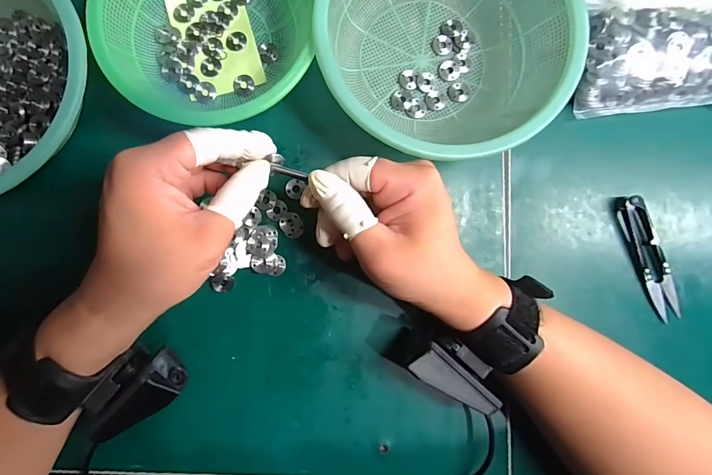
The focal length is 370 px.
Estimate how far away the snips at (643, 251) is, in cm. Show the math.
Endpoints: (619, 197), (668, 321)
Real size ≈ 11.0 cm
Size in pixels = √((668 - 619)² + (321 - 197)²) = 133 px
Distance from the camera = focal length · real size / size in pixels = 370 · 11.0 / 133 = 30.6 cm
